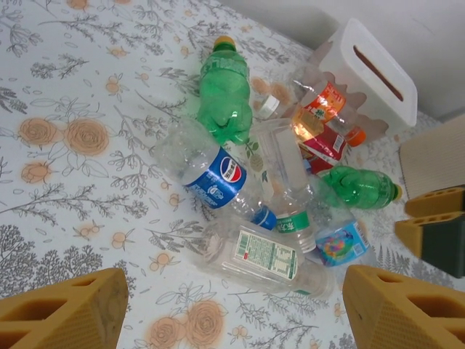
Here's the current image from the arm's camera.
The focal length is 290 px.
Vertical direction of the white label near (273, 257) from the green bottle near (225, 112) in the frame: down
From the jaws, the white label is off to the right as seen in the photo.
